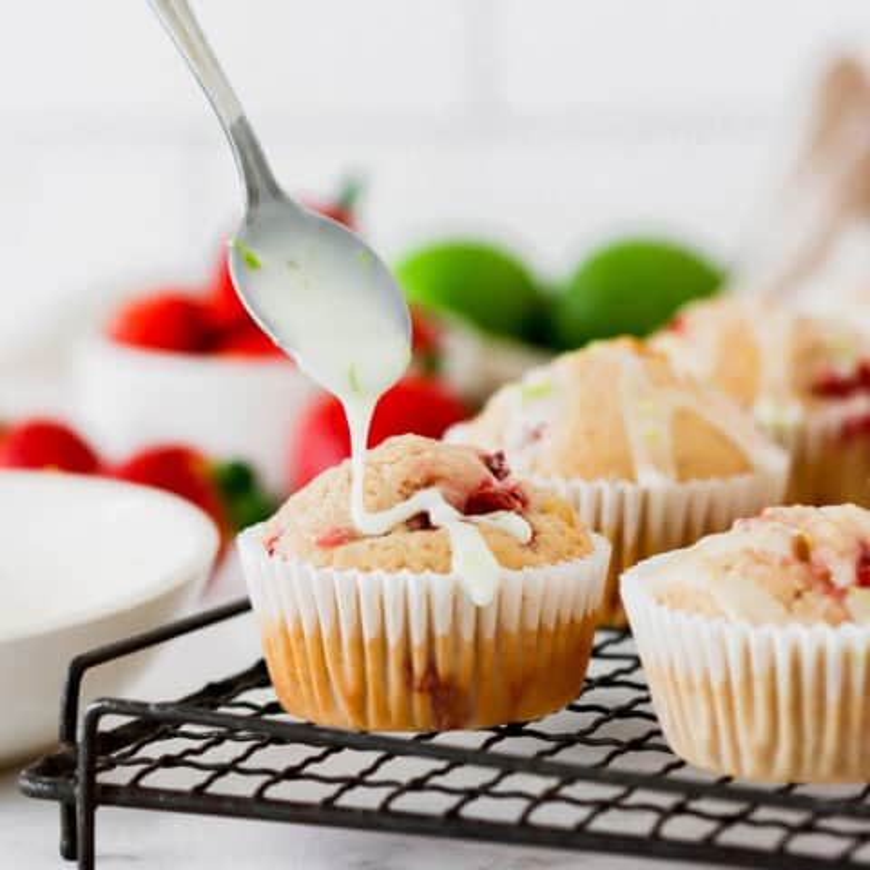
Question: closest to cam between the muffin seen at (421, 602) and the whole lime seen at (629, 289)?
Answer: muffin

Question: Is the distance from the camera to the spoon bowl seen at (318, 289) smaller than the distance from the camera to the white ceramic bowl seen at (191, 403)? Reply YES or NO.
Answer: YES

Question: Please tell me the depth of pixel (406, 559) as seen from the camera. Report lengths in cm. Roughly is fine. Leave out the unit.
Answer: 53

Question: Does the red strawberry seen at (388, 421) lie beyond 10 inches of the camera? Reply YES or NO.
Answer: YES

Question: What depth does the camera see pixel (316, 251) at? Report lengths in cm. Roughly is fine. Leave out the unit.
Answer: 55

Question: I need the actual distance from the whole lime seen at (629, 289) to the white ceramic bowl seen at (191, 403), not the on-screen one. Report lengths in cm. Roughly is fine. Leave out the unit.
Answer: 22

